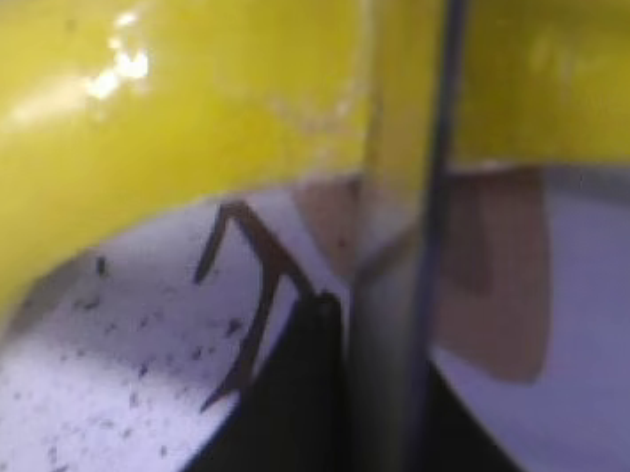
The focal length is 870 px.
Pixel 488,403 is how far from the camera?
154 mm

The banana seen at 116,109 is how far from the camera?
106 mm

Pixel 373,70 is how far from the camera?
104 mm

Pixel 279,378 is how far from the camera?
97 mm

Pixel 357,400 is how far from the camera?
105 mm

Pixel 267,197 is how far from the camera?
140 mm

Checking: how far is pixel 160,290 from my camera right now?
149 mm

